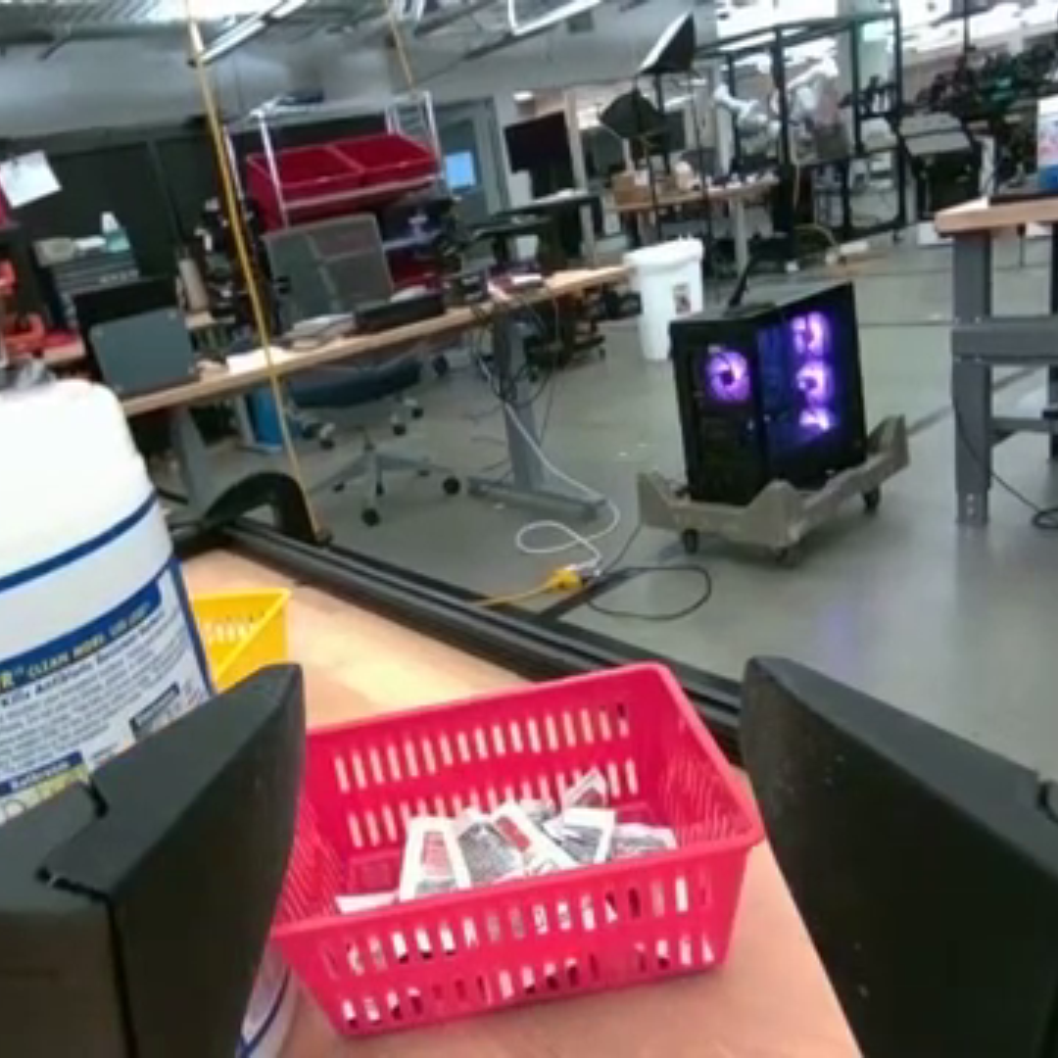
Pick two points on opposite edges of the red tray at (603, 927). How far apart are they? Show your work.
Real size ≈ 11.5 cm
Edge pixels: (479, 696), (540, 999)
Size in pixels = √((540 − 479)² + (999 − 696)²) = 309 px
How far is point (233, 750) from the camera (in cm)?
8.1
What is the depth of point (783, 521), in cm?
250.9
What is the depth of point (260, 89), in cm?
458.8
